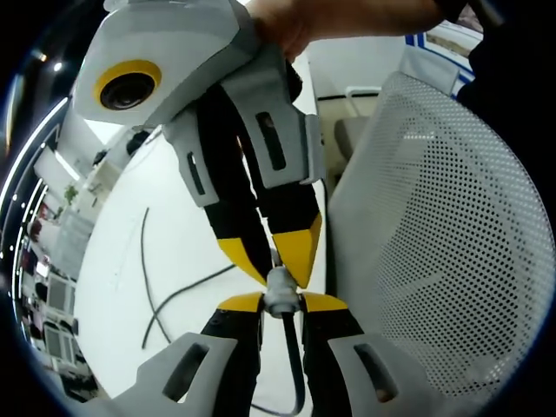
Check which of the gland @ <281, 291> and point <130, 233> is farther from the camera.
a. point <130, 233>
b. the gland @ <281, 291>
a

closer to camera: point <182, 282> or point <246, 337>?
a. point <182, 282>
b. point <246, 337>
b

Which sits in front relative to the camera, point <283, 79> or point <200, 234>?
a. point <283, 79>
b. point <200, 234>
a

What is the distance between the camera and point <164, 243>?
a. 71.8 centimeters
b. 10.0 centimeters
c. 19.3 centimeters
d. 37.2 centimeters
d

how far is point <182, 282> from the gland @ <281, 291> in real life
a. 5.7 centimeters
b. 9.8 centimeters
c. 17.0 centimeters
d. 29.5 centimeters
d

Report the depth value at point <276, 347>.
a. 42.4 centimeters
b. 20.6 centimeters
b

